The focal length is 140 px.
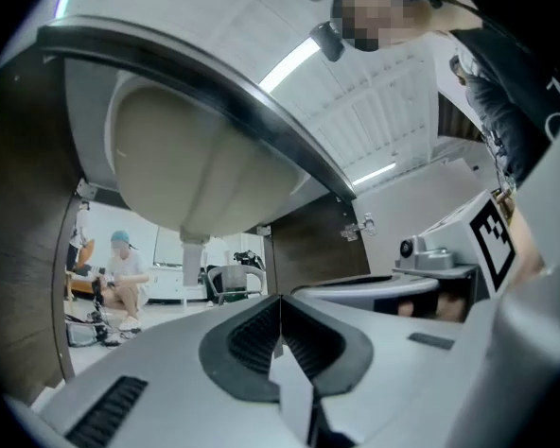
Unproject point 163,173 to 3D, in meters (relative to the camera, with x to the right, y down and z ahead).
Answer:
(-0.183, -0.081, 0.180)

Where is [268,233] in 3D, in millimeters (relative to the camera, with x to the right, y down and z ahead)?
(-56, 47, 670)

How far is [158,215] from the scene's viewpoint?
0.242m

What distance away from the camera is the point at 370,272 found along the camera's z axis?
33.0cm

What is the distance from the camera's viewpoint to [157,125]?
0.464ft

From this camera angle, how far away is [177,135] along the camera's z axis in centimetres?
16.1

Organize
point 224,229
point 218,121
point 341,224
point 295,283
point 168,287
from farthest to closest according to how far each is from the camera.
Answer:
point 168,287, point 295,283, point 341,224, point 224,229, point 218,121

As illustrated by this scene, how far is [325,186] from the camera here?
0.986 feet

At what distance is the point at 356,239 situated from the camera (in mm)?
388

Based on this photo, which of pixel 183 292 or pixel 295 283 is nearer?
pixel 295 283

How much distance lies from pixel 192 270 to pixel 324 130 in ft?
9.713

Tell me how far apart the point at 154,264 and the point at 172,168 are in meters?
3.763

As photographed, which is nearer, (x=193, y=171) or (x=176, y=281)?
(x=193, y=171)

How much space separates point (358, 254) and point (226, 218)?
0.361m

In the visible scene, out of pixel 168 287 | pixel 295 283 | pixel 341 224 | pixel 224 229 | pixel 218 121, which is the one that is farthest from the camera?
pixel 168 287

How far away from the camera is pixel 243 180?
0.803ft

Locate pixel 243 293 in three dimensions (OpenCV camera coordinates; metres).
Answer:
(-0.291, 0.562, 1.058)

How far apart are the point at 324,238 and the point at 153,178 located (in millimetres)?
471

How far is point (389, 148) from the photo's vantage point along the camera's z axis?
2.574 m

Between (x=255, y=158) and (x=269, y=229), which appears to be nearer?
(x=255, y=158)

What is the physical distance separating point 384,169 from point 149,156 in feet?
13.325

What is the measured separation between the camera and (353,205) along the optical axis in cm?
39.0

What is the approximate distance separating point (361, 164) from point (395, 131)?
1080 mm
